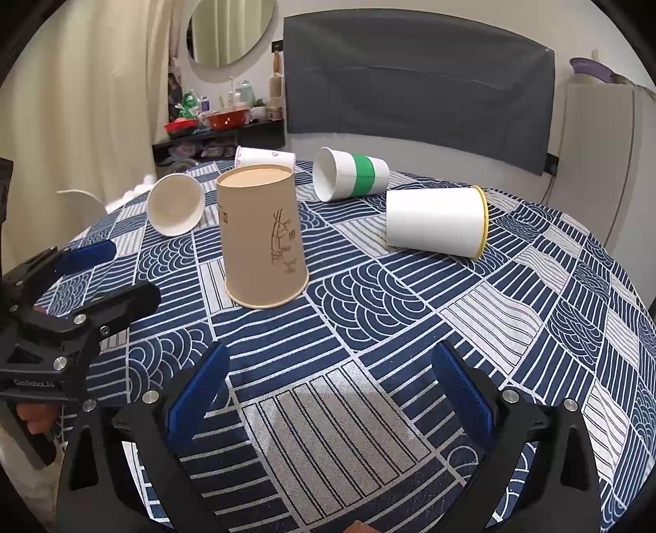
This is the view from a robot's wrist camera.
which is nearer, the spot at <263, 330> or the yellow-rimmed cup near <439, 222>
spot at <263, 330>
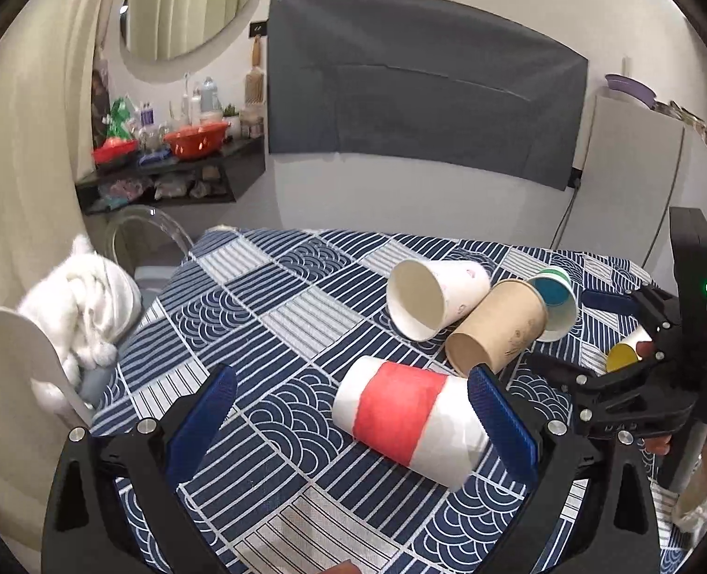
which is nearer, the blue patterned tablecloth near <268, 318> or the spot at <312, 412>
spot at <312, 412>
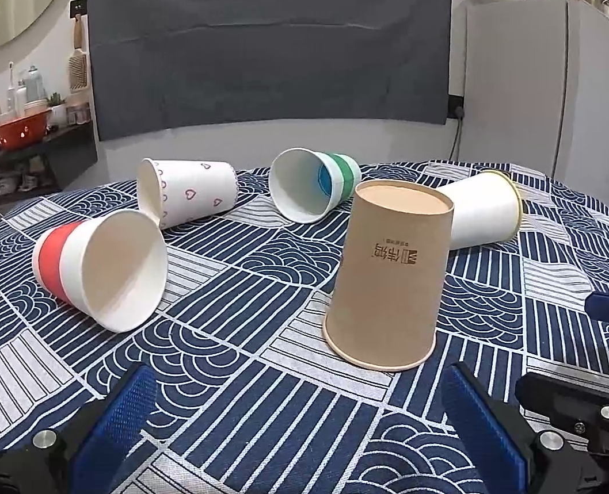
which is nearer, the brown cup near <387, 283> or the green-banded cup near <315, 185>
brown cup
